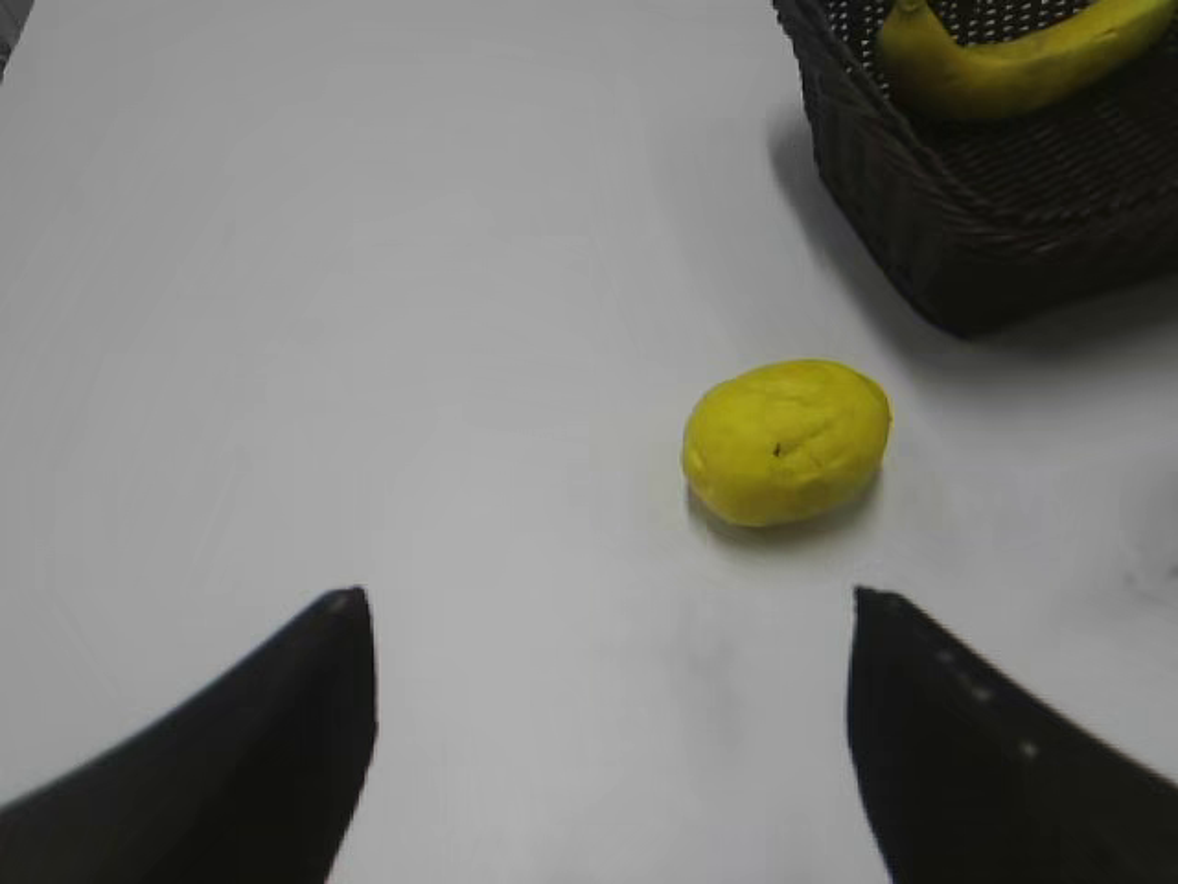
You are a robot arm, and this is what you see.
(1) Judging by the image, how wide do you think the lemon is? In millimeters, please.
Solution: 81 mm wide.
(2) The basket and the banana: which one is nearer to the camera?
Solution: Should be the basket.
